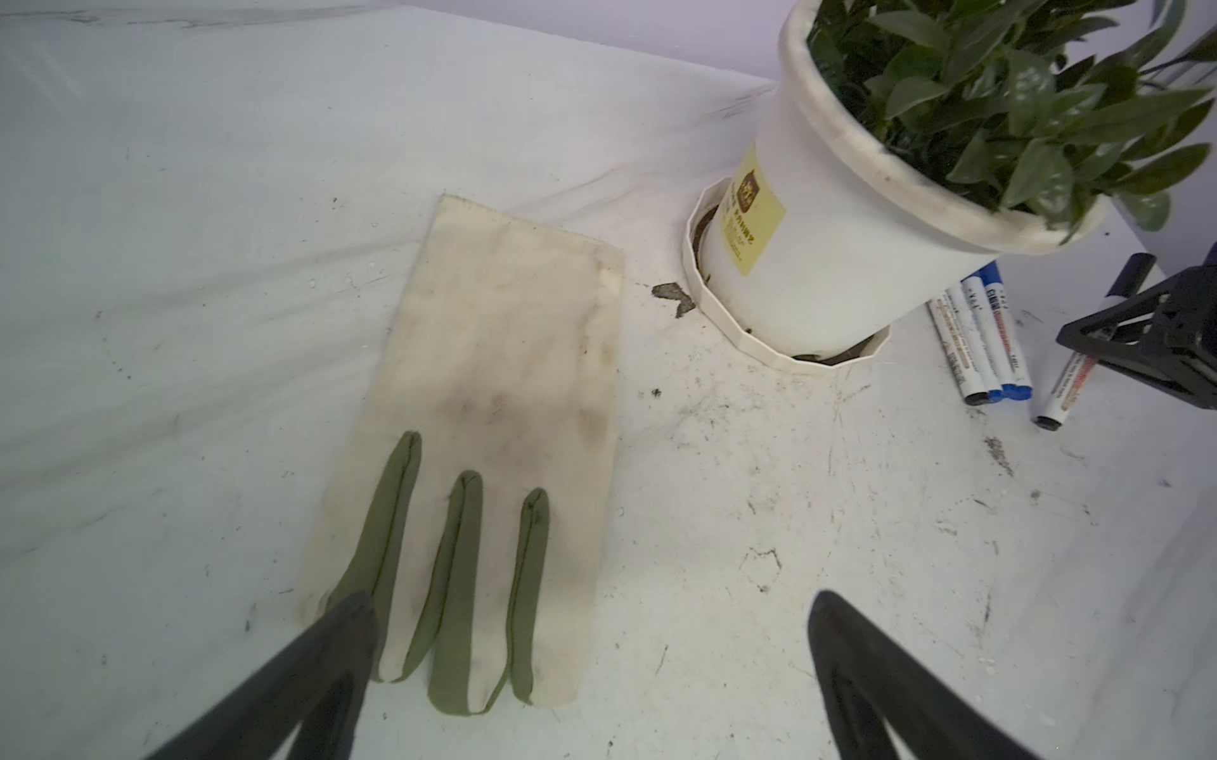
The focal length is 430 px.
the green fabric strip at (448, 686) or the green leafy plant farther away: The green fabric strip.
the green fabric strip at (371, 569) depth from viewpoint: 18.6cm.
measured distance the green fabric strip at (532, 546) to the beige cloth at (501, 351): 10.1cm.
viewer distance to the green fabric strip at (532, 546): 20.1cm.
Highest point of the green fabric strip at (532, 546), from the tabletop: 1.7cm.
